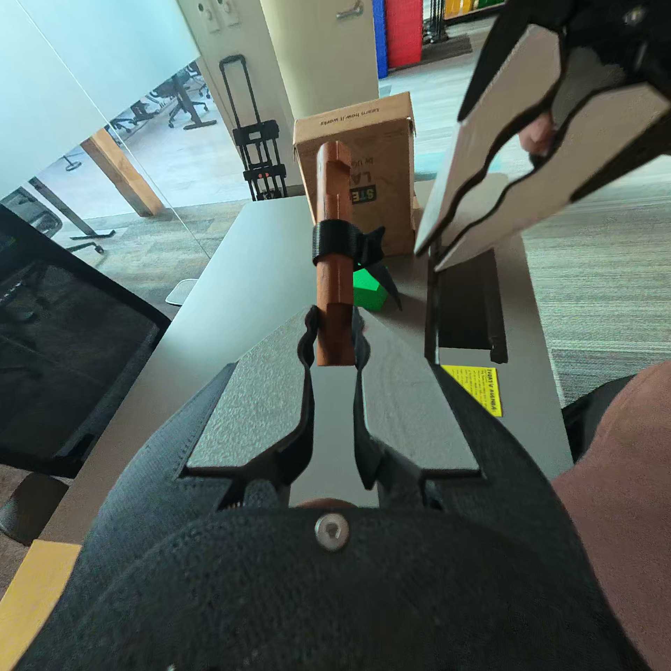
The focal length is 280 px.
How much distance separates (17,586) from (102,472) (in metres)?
0.16

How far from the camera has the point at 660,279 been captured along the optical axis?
4.020ft

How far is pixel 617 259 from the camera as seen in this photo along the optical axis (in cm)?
132.9

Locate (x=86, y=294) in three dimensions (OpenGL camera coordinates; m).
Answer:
(-0.641, 0.106, -0.723)

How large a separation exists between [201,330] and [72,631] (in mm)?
644

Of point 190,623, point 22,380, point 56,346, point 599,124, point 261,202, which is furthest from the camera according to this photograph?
point 261,202

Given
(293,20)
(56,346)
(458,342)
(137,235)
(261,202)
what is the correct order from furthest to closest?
(137,235), (293,20), (261,202), (56,346), (458,342)

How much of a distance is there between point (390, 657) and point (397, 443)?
0.04 m

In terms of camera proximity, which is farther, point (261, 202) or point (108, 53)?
point (108, 53)

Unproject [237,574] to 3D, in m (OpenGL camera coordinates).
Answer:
(-0.016, -0.038, -0.045)

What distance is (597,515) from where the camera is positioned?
28.0 cm

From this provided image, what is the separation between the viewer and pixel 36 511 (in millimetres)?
509

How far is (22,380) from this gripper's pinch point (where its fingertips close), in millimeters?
852

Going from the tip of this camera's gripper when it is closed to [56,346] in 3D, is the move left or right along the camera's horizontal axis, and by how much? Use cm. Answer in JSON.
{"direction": "left", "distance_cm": 67.1}

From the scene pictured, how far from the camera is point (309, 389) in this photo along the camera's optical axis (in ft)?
0.28

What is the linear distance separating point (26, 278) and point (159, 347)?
0.34 metres

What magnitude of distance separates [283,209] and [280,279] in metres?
0.31

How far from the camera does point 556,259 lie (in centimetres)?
140.6

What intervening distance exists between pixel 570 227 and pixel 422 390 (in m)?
1.96

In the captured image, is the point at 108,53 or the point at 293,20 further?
the point at 293,20

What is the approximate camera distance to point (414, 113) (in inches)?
109.60

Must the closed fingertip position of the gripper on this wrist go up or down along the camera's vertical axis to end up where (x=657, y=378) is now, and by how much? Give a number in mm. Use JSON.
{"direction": "down", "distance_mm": 61}

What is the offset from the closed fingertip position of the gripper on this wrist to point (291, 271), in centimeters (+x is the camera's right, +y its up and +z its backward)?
(-10.6, 14.0, -52.4)

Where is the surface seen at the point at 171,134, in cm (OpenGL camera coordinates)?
(-243.5, 298.6, -418.7)

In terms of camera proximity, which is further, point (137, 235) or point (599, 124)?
point (137, 235)

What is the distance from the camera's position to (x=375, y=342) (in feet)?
0.34

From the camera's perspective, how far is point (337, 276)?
0.452 ft
